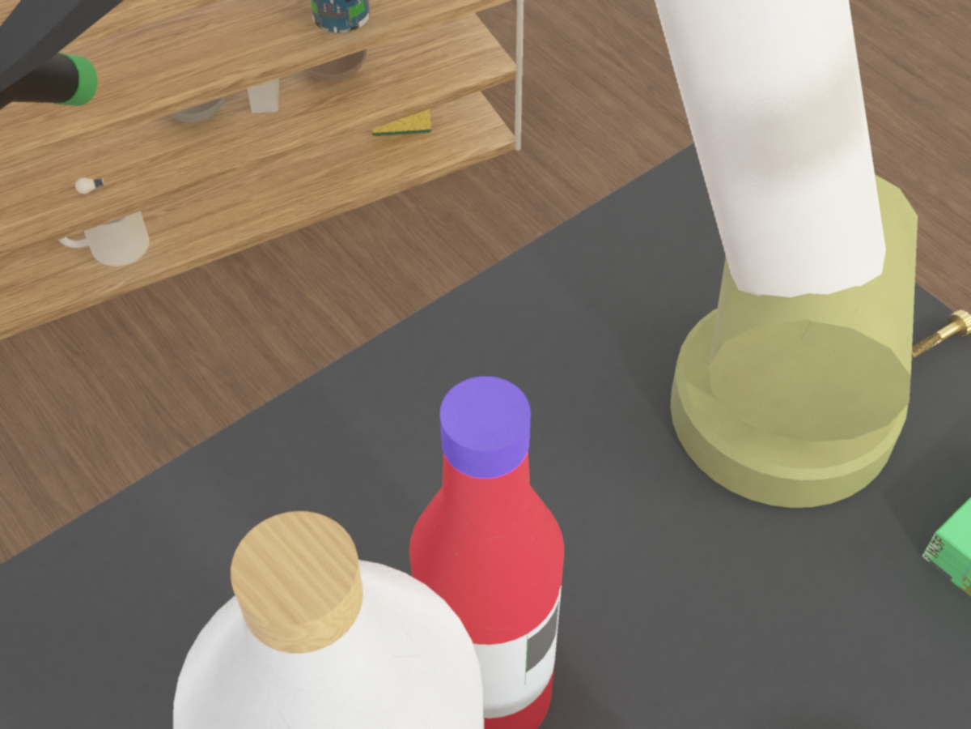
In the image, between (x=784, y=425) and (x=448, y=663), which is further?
(x=784, y=425)

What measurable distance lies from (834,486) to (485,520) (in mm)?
267

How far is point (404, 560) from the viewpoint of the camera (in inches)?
25.79

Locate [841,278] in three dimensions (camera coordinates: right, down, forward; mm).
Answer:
(157, -38, 571)

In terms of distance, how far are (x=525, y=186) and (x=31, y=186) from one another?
0.680 meters

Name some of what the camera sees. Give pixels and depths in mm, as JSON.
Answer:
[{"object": "bottle", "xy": [494, 549], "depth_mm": 466}]

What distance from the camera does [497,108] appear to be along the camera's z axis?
1.982m

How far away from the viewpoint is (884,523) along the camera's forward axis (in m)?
0.666

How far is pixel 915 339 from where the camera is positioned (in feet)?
2.419

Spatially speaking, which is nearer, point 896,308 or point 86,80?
point 896,308

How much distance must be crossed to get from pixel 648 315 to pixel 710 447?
0.375ft

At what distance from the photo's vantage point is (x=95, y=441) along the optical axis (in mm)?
1622

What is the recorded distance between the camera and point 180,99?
1572 millimetres

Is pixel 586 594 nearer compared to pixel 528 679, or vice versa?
pixel 528 679

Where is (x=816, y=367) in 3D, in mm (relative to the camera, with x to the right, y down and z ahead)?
(151, 1, 589)

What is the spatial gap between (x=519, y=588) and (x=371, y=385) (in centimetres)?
26.1

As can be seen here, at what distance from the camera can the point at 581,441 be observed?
2.288 feet

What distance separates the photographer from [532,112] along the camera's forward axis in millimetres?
1976
